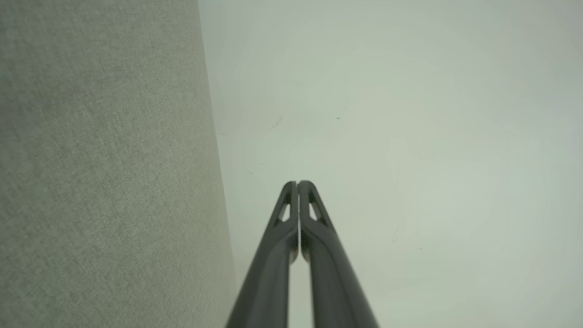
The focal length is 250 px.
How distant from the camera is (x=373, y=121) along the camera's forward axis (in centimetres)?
55.0

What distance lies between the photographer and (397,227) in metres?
0.68

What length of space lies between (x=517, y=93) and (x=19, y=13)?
27.91 inches

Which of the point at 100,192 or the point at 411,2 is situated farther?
the point at 411,2

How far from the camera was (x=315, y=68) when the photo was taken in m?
0.53

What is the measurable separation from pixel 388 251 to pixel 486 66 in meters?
0.51

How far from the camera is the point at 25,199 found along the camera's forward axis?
106 millimetres

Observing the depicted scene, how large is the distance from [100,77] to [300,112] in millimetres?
444

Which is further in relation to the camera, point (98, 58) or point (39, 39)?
point (98, 58)

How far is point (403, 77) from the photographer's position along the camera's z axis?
50.8cm

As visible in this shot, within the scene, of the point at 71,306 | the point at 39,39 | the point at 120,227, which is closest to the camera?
the point at 39,39

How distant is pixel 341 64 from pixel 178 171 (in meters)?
0.41

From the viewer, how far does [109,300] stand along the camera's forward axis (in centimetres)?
16.1

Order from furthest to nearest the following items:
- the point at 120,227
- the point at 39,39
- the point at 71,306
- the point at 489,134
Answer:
the point at 489,134 > the point at 120,227 > the point at 71,306 > the point at 39,39

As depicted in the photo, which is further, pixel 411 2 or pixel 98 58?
pixel 411 2

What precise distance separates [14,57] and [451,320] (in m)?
1.08

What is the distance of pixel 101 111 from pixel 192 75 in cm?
15.2

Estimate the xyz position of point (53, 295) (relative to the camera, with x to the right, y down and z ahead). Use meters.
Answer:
(-0.120, 0.067, 0.122)

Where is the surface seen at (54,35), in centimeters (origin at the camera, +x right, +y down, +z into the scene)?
(-11.5, -6.2, 11.3)

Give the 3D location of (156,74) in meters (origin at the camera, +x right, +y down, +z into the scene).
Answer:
(-0.112, -0.074, 0.202)

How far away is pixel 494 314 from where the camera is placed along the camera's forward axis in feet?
2.57

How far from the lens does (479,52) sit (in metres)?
0.47

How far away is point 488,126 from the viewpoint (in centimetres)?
53.6
